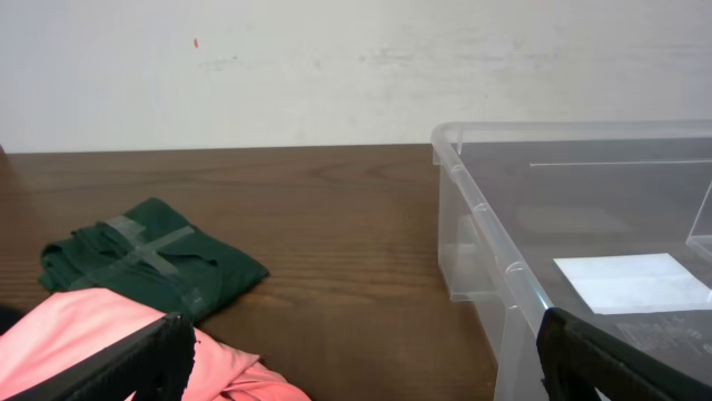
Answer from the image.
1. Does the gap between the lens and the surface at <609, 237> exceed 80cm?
no
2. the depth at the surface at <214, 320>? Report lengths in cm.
30.5cm
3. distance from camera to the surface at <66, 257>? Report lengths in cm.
29.7cm
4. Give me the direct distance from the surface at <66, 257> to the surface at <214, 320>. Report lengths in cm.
13.2cm
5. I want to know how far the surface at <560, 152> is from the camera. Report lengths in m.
0.330m
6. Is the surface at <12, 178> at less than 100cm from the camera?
yes
